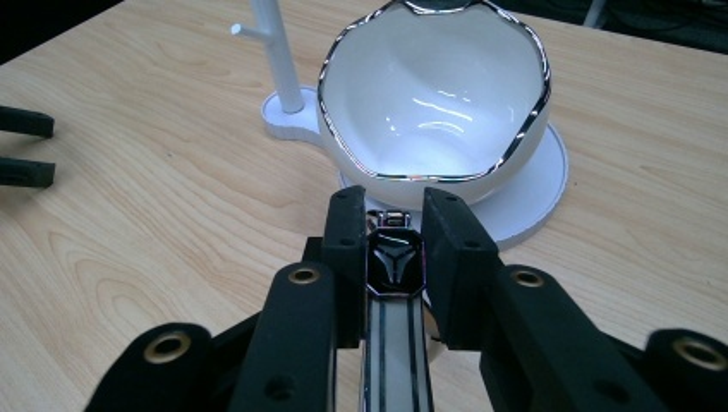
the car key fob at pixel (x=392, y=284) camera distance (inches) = 4
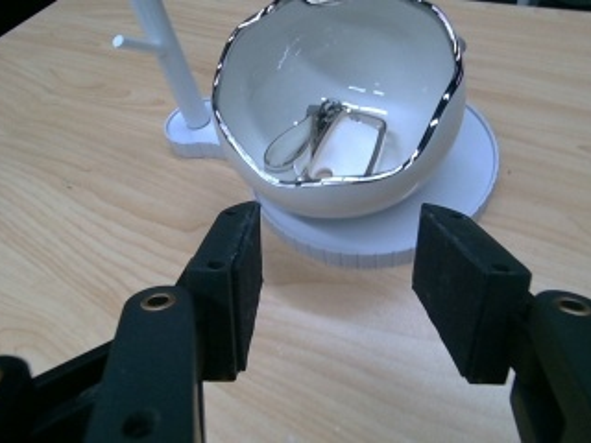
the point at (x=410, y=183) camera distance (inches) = 8
